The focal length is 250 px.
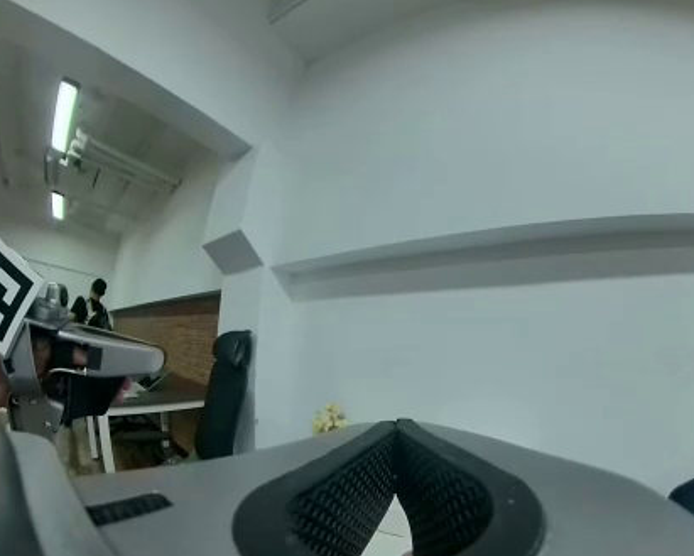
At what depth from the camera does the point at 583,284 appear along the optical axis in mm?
599

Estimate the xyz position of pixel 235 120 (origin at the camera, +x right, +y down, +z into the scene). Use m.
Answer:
(-0.617, -0.834, 1.248)

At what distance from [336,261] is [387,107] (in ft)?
2.422

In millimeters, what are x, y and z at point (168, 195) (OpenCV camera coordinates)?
(-2306, -1059, 2985)

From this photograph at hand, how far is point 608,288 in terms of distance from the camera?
0.546 m

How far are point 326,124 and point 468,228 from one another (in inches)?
38.71

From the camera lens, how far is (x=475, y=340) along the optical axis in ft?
2.547

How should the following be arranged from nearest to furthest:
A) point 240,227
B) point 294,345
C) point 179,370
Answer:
point 240,227
point 294,345
point 179,370

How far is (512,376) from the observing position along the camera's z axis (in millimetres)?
675

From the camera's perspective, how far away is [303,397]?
1.162 metres

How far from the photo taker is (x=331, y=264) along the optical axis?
115.8cm

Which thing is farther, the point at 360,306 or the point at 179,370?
the point at 179,370

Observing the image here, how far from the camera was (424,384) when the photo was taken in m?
0.845

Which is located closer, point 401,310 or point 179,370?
point 401,310

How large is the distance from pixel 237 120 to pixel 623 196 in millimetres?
1699

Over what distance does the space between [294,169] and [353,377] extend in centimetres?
106.8

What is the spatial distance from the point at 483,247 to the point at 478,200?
19.2 cm

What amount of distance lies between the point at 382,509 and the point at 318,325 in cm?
113.3

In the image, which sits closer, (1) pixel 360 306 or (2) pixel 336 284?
(1) pixel 360 306

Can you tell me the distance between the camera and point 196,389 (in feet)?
5.506

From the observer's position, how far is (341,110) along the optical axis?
122.6cm

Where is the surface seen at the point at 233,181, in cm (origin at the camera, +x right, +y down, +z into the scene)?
(-62.5, -52.3, 134.6)

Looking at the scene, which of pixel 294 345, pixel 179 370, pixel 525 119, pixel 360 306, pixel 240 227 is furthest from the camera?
pixel 179 370
